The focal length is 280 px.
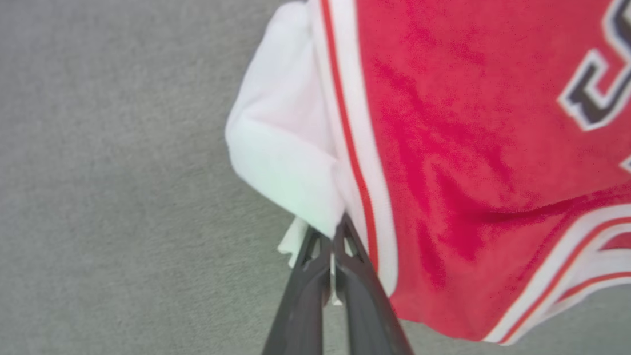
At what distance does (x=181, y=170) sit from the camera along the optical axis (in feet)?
0.514

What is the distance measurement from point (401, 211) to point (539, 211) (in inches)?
2.96

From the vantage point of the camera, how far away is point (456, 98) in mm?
135

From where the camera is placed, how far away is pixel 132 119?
153 mm

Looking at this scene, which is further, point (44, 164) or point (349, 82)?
point (44, 164)

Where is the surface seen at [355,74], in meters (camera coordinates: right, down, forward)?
(0.019, -0.047, 0.129)

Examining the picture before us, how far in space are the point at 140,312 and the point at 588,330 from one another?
28.2 cm

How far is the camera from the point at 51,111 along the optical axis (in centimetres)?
15.4

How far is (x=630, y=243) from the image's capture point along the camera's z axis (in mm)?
145

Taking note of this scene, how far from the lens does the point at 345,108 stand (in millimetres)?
127

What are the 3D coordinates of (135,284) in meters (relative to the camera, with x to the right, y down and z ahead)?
(-0.104, 0.062, 0.167)

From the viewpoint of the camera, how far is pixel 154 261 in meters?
0.165

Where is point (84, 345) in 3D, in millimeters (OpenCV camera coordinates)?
(-138, 101, 170)

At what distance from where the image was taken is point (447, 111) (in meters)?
0.137

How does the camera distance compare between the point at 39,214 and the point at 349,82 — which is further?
the point at 39,214

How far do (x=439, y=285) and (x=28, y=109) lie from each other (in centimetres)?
23.9

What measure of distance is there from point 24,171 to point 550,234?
0.288 meters

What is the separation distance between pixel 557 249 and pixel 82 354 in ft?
0.917

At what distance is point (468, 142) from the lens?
135mm

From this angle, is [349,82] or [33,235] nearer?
[349,82]
